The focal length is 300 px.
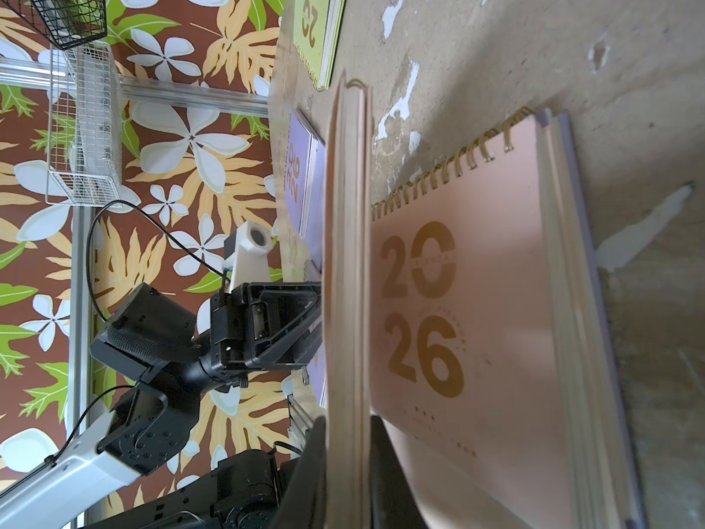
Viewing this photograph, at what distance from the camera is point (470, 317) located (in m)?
0.13

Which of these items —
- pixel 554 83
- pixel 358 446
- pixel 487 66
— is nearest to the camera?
pixel 358 446

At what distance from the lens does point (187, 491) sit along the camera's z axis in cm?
38.3

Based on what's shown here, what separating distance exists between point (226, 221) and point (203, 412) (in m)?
0.43

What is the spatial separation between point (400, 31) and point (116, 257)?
2.373 ft

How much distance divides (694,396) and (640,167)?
68 mm

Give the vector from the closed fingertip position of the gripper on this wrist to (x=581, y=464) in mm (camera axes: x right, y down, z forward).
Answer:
(75, 9, 2)

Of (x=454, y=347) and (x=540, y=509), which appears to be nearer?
(x=540, y=509)

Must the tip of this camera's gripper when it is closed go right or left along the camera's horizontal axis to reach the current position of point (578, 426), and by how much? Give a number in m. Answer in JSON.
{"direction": "right", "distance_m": 0.075}

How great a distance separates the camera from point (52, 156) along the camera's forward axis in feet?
2.08

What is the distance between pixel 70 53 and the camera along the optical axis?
1.822ft

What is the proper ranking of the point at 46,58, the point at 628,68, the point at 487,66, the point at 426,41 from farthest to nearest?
the point at 46,58 > the point at 426,41 > the point at 487,66 > the point at 628,68

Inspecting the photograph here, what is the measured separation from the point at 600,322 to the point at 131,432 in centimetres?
38.0

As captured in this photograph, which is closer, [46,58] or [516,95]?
[516,95]

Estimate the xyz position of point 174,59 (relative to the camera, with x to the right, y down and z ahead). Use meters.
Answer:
(-0.409, -0.440, 0.668)

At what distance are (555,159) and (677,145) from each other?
1.19 inches

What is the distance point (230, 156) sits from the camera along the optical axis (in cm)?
79.0

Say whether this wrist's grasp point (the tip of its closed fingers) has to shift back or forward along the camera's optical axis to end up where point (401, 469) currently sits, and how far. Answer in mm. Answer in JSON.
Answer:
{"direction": "back", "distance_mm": 24}

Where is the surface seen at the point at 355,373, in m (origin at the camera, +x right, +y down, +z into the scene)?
(0.001, 0.026, 0.076)

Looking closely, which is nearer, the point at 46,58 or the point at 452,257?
the point at 452,257

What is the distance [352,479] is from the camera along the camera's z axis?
2.84 inches

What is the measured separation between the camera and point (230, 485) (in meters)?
0.39

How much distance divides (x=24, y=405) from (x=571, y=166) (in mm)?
877

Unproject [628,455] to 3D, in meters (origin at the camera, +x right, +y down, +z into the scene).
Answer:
(0.095, 0.061, 0.104)

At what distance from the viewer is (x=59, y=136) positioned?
2.107 ft

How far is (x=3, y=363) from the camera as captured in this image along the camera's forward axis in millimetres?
546

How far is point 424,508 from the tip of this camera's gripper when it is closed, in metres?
0.15
